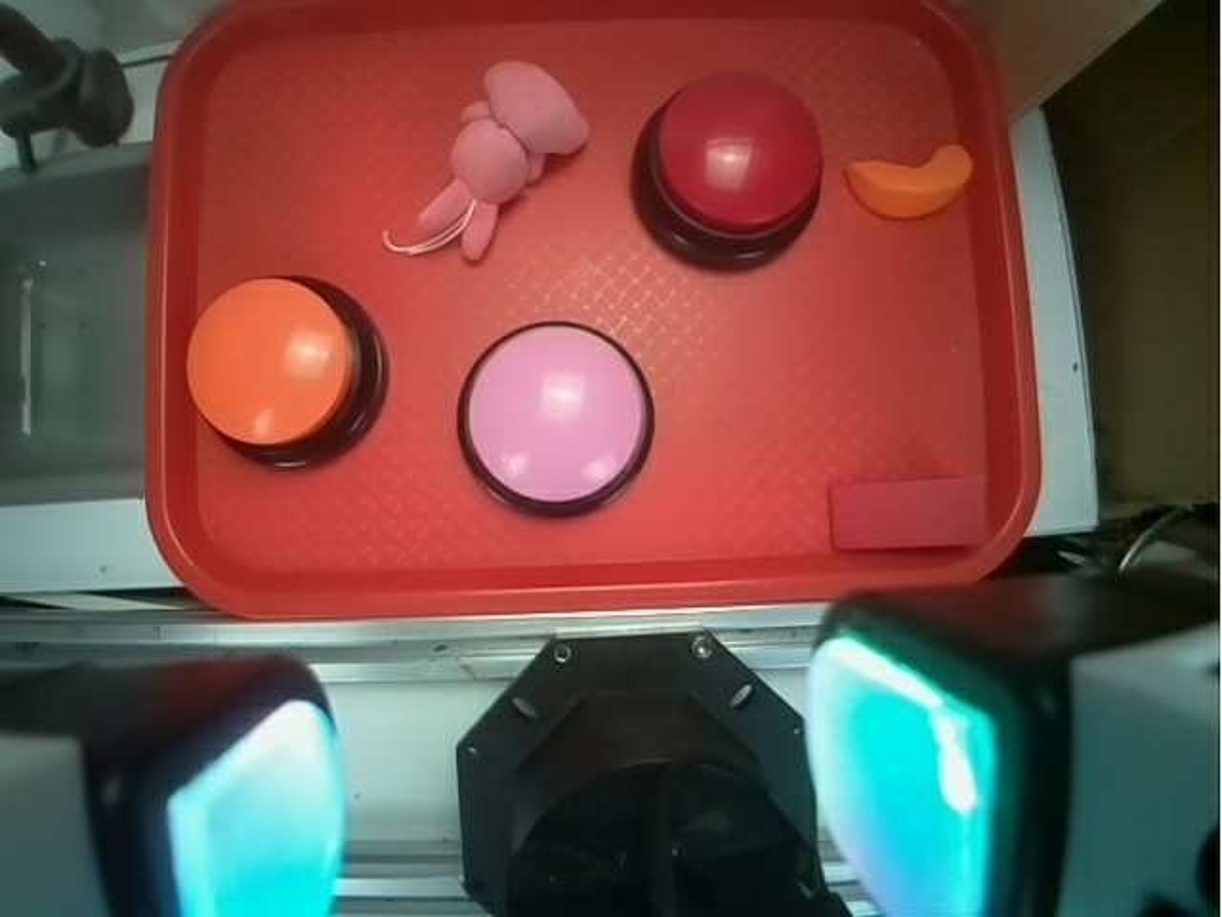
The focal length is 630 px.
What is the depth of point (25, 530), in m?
0.29
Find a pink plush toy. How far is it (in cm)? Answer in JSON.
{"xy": [503, 151], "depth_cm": 27.0}
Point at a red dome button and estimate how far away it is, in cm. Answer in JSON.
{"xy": [734, 155], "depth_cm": 26.4}
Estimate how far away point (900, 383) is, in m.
0.30
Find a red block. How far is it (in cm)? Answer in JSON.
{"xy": [911, 514], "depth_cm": 28.5}
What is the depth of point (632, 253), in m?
0.30
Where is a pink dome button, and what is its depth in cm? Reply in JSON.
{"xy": [556, 413], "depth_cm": 26.0}
